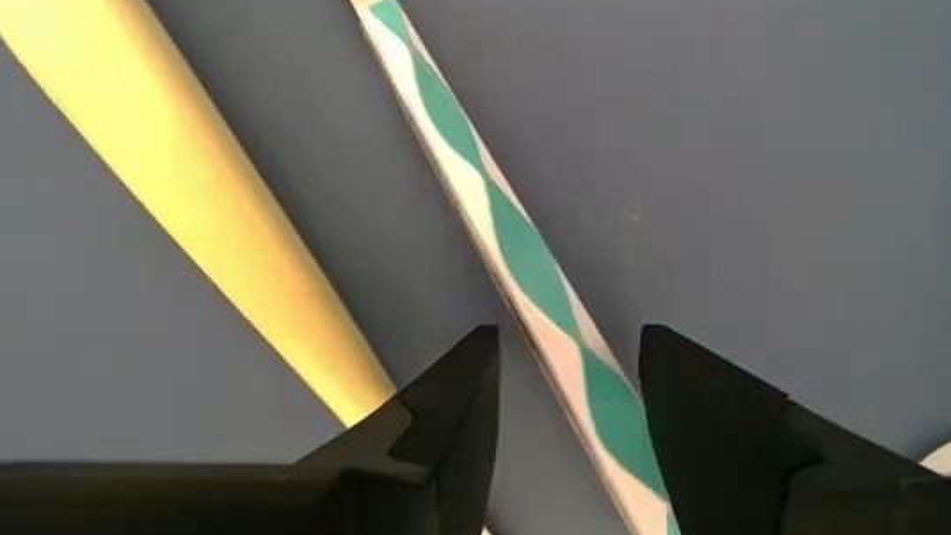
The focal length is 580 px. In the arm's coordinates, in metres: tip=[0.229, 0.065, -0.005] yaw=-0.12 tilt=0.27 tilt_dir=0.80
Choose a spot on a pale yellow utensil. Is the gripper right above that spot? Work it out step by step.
Pale yellow utensil: at (191, 189)
Going straight down, the gripper lands at: (569, 348)
Gap right in the picture: about -0.063 m
Gap up in the picture: about 0.031 m
Picture right, in the arm's axes = (cos(yaw), sin(yaw)) = (cos(-0.12), sin(-0.12)) = (0.993, -0.120)
Picture up, in the arm's axes = (-sin(yaw), cos(yaw)) = (0.120, 0.993)
Move = gap right * picture right + gap up * picture up = -0.063 * (0.993, -0.120) + 0.031 * (0.120, 0.993) = (-0.059, 0.038) m
Goal = tip + move = (0.229, 0.065) + (-0.059, 0.038) = (0.170, 0.103) m
Distance to move = sqrt((-0.059)^2 + 0.038^2) = 0.070 m
Lined up (within 0.02 m)? 0.070 >= 0.02, so no
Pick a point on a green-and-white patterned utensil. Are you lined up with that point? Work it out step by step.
Green-and-white patterned utensil: at (502, 251)
Going straight down, the gripper lands at: (569, 348)
Gap right in the picture: about -0.013 m
Gap up in the picture: about 0.020 m
Picture right, in the arm's axes = (cos(yaw), sin(yaw)) = (cos(-0.12), sin(-0.12)) = (0.993, -0.120)
Picture up, in the arm's axes = (-sin(yaw), cos(yaw)) = (0.120, 0.993)
Move = gap right * picture right + gap up * picture up = -0.013 * (0.993, -0.120) + 0.020 * (0.120, 0.993) = (-0.011, 0.021) m
Goal = tip + move = (0.229, 0.065) + (-0.011, 0.021) = (0.218, 0.086) m
Distance to move = sqrt((-0.011)^2 + 0.021^2) = 0.024 m
Lined up (within 0.02 m)? 0.024 >= 0.02, so no
